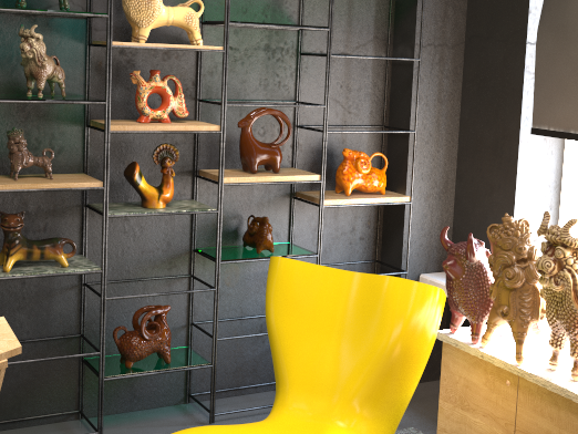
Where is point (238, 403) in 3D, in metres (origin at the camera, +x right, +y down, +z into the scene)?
(-0.23, 0.86, 4.56)

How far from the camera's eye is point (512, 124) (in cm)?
445

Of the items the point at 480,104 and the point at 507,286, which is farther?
the point at 480,104

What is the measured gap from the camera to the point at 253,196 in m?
4.51

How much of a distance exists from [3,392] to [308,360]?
4.74 ft

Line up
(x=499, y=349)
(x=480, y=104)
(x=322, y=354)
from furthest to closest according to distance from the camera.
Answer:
(x=480, y=104)
(x=499, y=349)
(x=322, y=354)

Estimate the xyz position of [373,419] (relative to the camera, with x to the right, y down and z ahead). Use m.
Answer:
(0.28, 0.67, 3.32)

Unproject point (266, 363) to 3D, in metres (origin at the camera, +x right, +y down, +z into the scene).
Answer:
(-0.11, 0.69, 4.70)

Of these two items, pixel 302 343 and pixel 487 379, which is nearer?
pixel 302 343

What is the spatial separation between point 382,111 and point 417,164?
32 cm

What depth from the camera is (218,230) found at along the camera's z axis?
4153 mm

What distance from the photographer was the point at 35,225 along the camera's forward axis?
13.3 ft

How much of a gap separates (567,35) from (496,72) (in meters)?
0.48

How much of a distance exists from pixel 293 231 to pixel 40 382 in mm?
1321

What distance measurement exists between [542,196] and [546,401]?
1.32m

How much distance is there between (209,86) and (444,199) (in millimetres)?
1322

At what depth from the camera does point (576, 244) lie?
3.28 m

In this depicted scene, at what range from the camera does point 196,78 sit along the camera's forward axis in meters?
4.28

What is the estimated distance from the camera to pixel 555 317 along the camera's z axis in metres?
3.44

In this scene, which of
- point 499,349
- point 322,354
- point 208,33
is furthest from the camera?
point 208,33

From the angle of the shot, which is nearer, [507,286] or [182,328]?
[507,286]

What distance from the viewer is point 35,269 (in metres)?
3.87

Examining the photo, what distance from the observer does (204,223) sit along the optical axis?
14.5 ft
